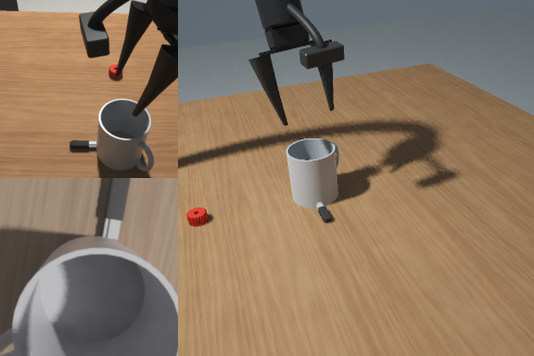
Estimate the distance between the camera and the mug seen at (94, 327). No need to be exact. Use a full sentence. Answer: The distance from the camera to the mug seen at (94, 327) is 280 mm.
Estimate the distance between the camera and the spot at pixel (113, 301). No need to be exact. Use a full sentence. Answer: The distance from the camera to the spot at pixel (113, 301) is 277 mm.
Estimate the distance between the camera and the plug seen at (116, 203). No need to be exact. Use a full sentence. Answer: The distance from the camera to the plug seen at (116, 203) is 256 mm.
Estimate the distance between the camera and the spot at pixel (27, 236). No need to be exact. Use a full sentence. Answer: The distance from the camera to the spot at pixel (27, 236) is 271 mm.
Estimate the distance between the camera and the spot at pixel (26, 261). No need to be exact. Use a full sentence. Answer: The distance from the camera to the spot at pixel (26, 261) is 274 mm.
Estimate the distance between the camera and the spot at pixel (107, 264). No need to be exact. Use a full sentence. Answer: The distance from the camera to the spot at pixel (107, 264) is 272 mm.
Need depth of the spot at pixel (172, 301) from the camera. No need to be exact. Use a full sentence. Answer: Along the camera's viewing axis, the spot at pixel (172, 301) is 179 mm out.
From this vantage point, how far off is the spot at pixel (73, 281)? No need to be exact. Use a full sentence. Answer: The camera sees the spot at pixel (73, 281) at a depth of 274 mm.
